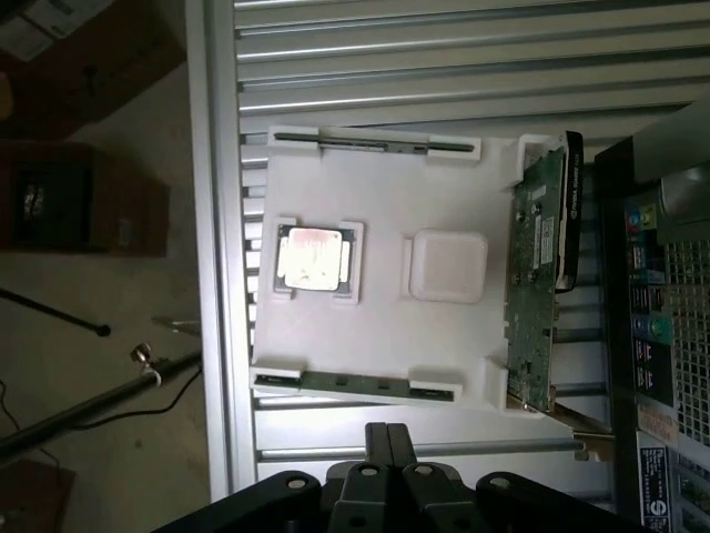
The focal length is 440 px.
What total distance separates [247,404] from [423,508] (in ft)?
0.860

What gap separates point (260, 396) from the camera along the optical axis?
33.0 centimetres

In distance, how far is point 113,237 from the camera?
97.2cm

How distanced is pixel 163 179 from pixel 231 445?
1.067 metres

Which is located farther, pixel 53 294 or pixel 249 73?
pixel 53 294

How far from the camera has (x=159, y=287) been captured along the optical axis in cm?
121.8

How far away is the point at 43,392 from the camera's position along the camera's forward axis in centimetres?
124.7

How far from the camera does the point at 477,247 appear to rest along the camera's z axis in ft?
0.565

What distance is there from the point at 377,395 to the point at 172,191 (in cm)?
110.8

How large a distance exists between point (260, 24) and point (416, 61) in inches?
4.86

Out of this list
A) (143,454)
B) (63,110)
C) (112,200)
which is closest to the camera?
(112,200)

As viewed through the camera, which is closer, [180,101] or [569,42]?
[569,42]

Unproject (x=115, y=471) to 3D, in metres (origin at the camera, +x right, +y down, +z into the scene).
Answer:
(-0.674, 0.565, 1.222)

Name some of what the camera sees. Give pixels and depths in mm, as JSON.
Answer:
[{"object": "white holder", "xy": [377, 189], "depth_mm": 318}, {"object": "larger green card", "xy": [531, 277], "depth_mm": 261}, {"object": "ram", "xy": [355, 384], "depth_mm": 305}, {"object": "processor", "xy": [314, 257], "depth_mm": 307}]

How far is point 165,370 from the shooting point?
1.747 ft

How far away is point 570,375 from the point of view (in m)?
0.316

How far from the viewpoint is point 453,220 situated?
313mm

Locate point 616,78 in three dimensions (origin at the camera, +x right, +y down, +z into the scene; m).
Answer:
(0.190, -0.140, 0.313)
